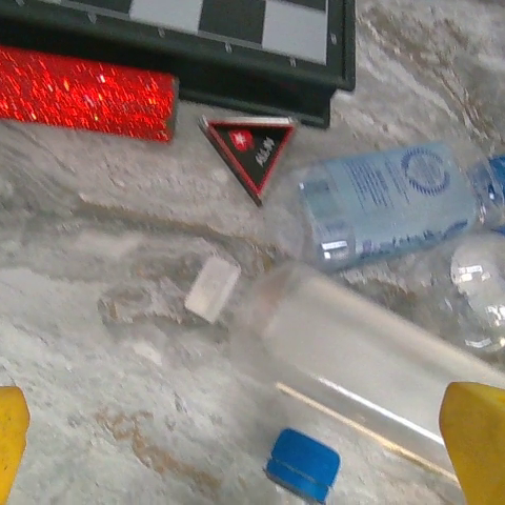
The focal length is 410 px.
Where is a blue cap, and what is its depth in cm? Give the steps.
Position in the image: (303, 465)
Edges: (272, 450), (332, 480)
Size in pixels = √((332 - 272)² + (480 - 450)²) = 67 px
Physical size ≈ 2.9 cm
Distance from the camera = focal length × physical size / size in pixels = 410 × 2.9 / 67 = 17.7 cm
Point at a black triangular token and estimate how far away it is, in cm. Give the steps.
Position in the image: (249, 144)
Edges: (203, 131), (275, 163)
Size in pixels = √((275 - 203)² + (163 - 131)²) = 79 px
Physical size ≈ 5.1 cm
Distance from the camera = focal length × physical size / size in pixels = 410 × 5.1 / 79 = 26.5 cm
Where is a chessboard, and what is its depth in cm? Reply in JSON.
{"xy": [259, 57], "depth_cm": 24.4}
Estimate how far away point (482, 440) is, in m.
0.078
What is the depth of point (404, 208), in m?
0.209
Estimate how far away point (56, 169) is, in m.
0.243
